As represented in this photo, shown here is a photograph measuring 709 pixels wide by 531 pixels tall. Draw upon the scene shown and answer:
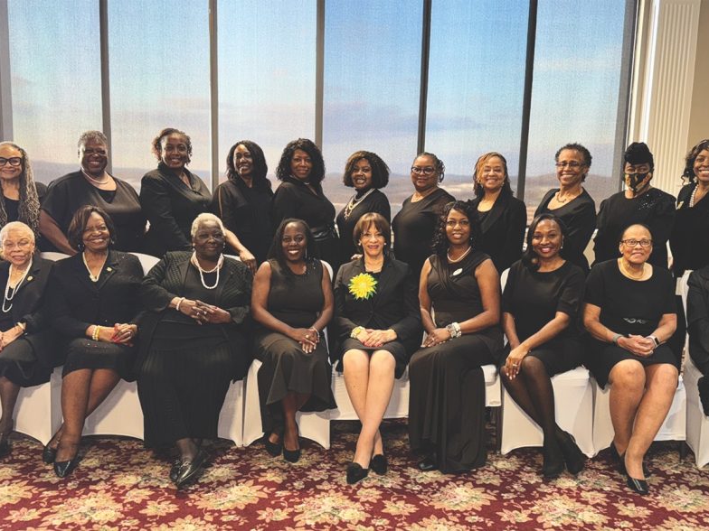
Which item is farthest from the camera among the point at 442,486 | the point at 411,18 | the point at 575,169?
the point at 411,18

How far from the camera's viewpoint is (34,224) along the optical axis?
10.9 ft

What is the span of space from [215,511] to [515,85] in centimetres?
525

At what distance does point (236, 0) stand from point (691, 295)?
16.0 feet

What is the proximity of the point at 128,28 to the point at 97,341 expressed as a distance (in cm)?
402

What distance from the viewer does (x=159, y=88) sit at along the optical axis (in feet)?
19.4

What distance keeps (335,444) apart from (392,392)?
459 mm

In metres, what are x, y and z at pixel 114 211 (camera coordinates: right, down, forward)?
(-1.35, -0.30, 3.40)

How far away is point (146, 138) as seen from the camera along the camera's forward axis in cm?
599

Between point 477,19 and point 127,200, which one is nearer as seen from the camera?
point 127,200

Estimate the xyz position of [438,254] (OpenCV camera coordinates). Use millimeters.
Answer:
(448, -60, 3255)

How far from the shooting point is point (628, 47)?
20.1ft

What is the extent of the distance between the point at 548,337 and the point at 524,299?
23cm

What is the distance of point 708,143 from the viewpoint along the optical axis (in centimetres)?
336

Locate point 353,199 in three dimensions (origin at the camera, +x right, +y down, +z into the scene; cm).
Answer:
(-1, -42, 382)

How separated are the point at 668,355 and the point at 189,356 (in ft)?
7.58

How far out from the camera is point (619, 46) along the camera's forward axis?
6.14 m

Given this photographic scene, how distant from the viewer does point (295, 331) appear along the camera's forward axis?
3.05 m

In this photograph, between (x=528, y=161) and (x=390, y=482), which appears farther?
(x=528, y=161)

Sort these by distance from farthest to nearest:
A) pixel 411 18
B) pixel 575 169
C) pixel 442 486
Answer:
1. pixel 411 18
2. pixel 575 169
3. pixel 442 486

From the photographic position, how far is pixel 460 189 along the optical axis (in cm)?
658

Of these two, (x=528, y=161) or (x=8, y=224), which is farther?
(x=528, y=161)

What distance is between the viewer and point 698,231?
11.3 ft
